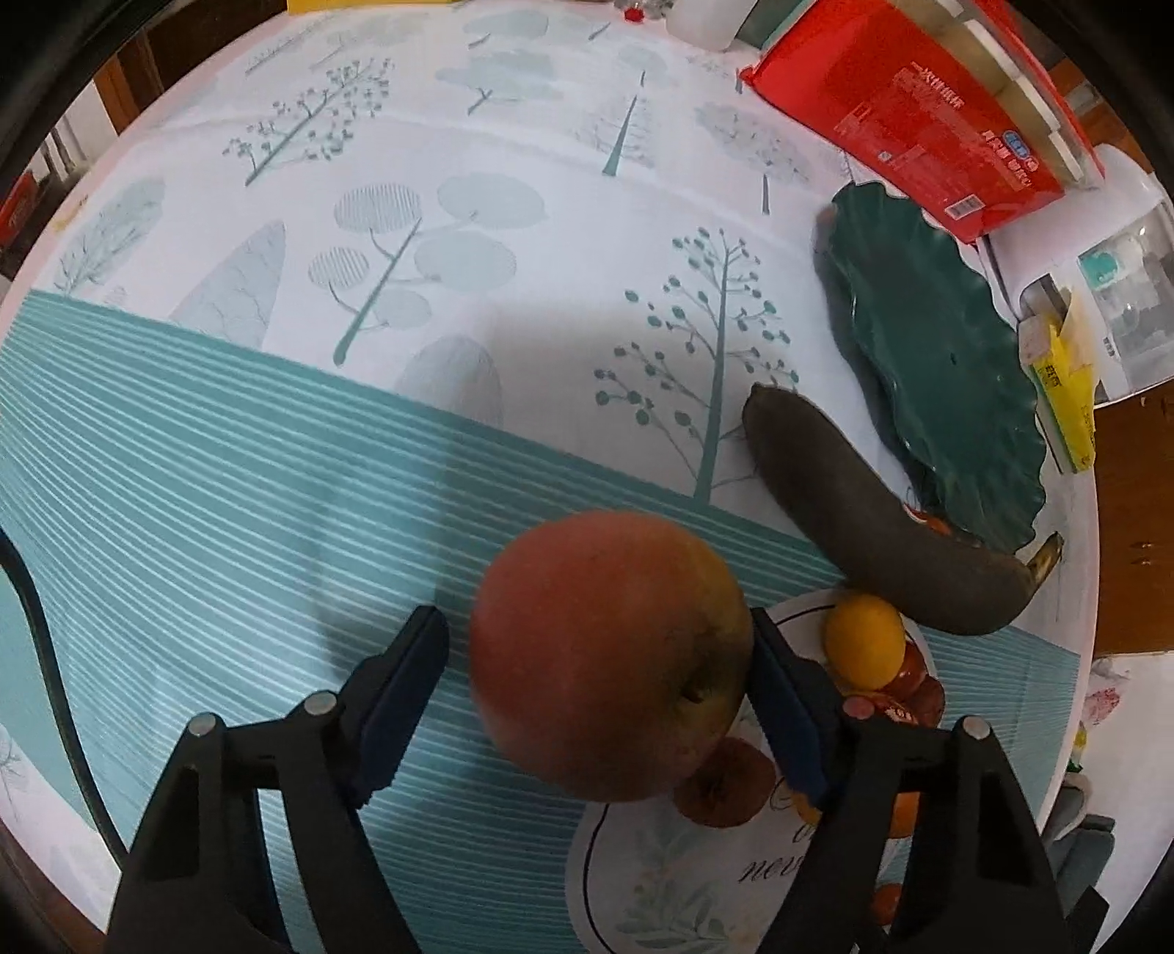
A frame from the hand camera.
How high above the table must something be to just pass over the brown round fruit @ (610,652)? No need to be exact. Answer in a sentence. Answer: It reaches 6 cm.
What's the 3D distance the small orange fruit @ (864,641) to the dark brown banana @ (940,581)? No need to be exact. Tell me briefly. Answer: Close to 3 cm.
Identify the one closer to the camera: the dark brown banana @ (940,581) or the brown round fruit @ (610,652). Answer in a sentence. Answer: That's the brown round fruit.
